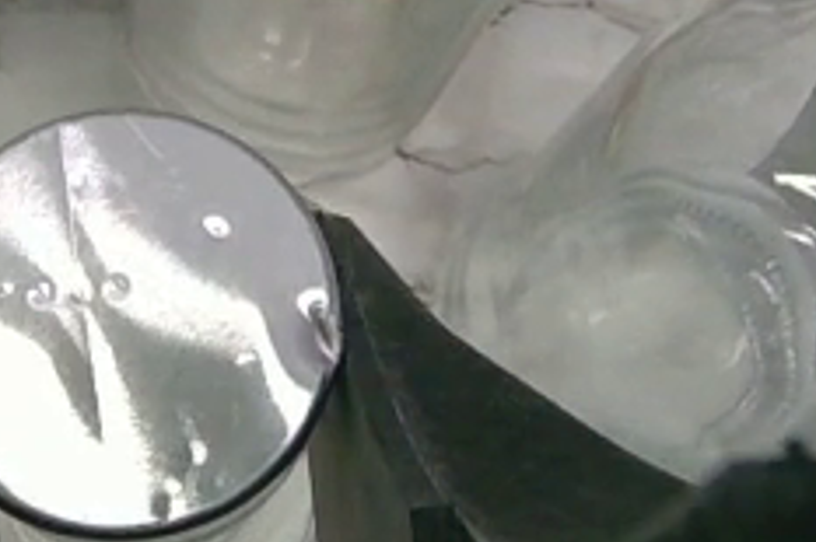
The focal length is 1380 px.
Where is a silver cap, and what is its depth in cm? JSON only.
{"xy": [120, 288], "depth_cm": 10.9}
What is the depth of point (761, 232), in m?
0.22
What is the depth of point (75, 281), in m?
0.11
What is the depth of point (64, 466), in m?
0.10
